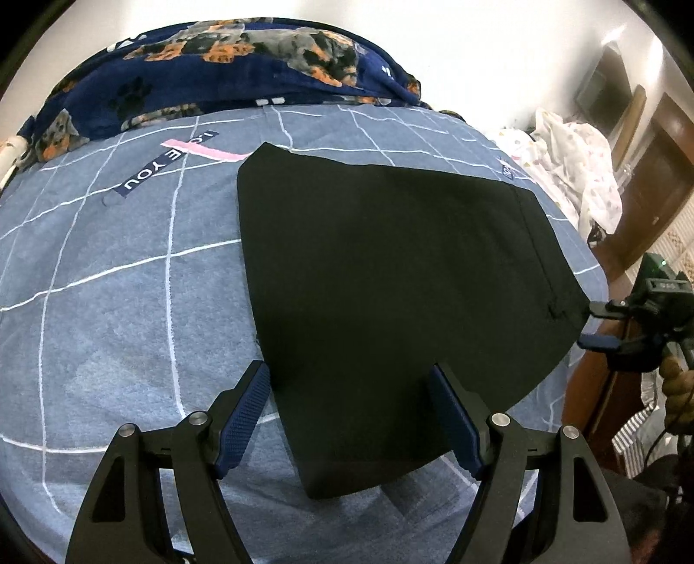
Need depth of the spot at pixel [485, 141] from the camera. I'd say 550 mm.
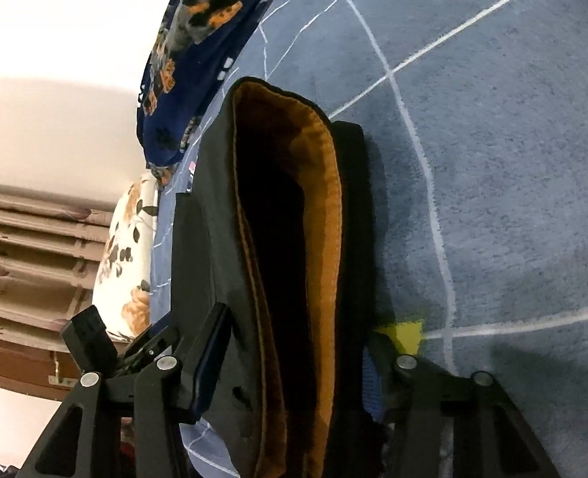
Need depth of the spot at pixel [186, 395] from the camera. I'd say 63 mm.
